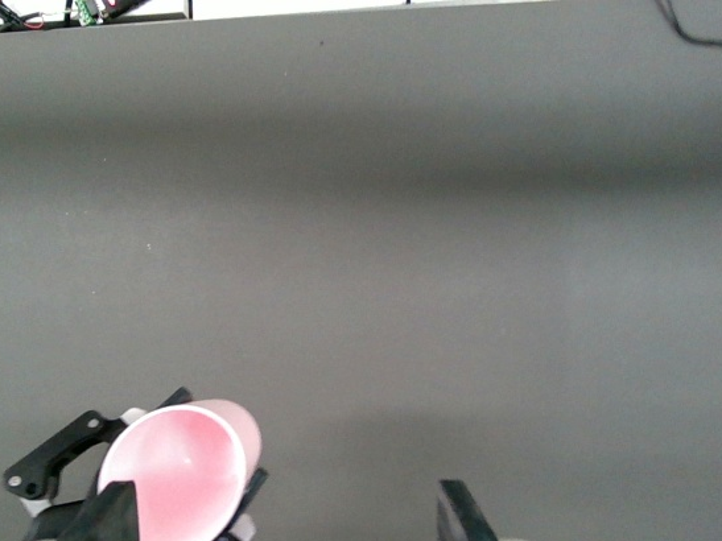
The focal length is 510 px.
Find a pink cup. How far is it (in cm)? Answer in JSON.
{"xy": [189, 455], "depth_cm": 31.5}
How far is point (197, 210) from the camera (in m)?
0.561
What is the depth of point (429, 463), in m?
0.548
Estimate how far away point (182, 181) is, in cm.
56.1
